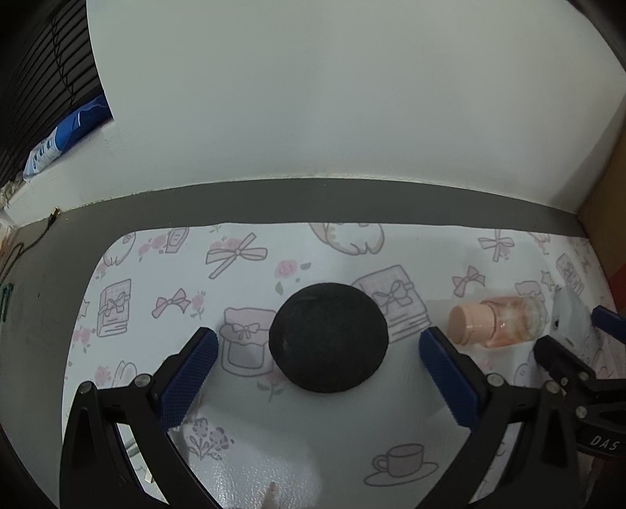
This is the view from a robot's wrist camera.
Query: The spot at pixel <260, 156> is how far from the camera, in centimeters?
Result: 16.9 cm
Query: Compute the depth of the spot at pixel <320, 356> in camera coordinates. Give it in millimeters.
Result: 95 mm
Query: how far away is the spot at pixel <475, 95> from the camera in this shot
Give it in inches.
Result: 4.4 in
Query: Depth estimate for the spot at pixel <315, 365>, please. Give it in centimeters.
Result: 9.4 cm
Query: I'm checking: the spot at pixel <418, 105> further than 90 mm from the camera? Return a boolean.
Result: true
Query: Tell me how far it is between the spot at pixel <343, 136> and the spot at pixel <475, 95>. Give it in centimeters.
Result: 10.4 cm
